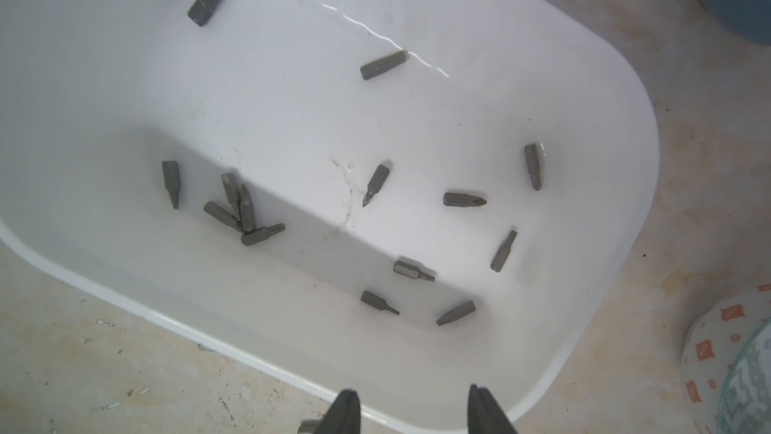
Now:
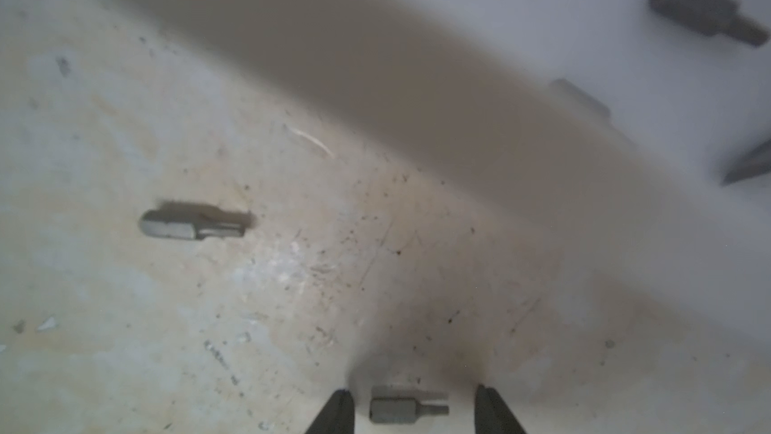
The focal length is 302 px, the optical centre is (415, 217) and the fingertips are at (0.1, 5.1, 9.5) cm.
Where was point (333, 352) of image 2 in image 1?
[281, 401]
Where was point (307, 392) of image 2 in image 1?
[268, 423]
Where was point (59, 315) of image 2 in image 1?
[150, 386]
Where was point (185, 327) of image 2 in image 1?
[210, 391]
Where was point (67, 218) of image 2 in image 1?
[164, 342]
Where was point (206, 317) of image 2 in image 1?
[221, 385]
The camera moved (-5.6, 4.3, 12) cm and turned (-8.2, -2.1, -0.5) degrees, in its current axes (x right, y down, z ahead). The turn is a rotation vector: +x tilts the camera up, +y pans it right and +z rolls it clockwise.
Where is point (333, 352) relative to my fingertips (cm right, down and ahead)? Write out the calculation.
Same point in image 1: (281, 401)
Lens distortion: small, but non-square pixels can throw off triangulation
Depth ≈ 9.3 cm
Right of the camera ≈ -2.5 cm
Down from the camera ≈ 3.8 cm
From the fingertips = (right, down, depth) − fingertips = (-2.5, 3.8, 9.3) − (0.1, 5.1, 9.5) = (-2.6, -1.3, -0.2) cm
Would the fingertips close on that exact spot? maybe
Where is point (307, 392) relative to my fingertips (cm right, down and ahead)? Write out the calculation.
Same point in image 1: (268, 423)
Lens distortion: small, but non-square pixels can throw off triangulation
Depth ≈ 9.7 cm
Right of the camera ≈ -3.5 cm
Down from the camera ≈ 5.2 cm
From the fingertips = (right, down, depth) − fingertips = (-3.5, 5.2, 9.7) − (0.1, 5.1, 9.5) = (-3.6, 0.1, 0.2) cm
Would the fingertips close on that exact spot? maybe
